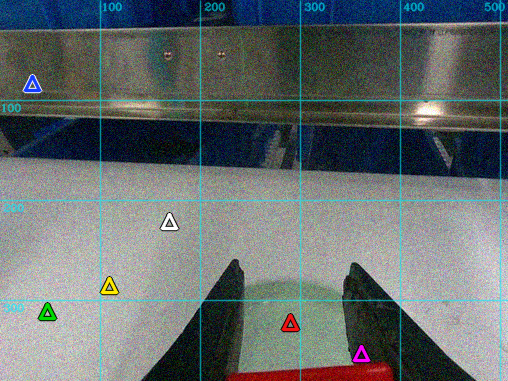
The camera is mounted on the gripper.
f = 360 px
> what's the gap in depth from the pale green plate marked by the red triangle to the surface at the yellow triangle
5 cm.
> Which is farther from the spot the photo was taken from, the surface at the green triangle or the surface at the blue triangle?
The surface at the blue triangle.
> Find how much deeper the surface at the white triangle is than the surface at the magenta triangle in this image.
33 cm.
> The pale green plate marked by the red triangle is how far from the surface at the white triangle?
18 cm.
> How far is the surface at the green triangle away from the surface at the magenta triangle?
35 cm.
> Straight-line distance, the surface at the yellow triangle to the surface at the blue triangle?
26 cm.
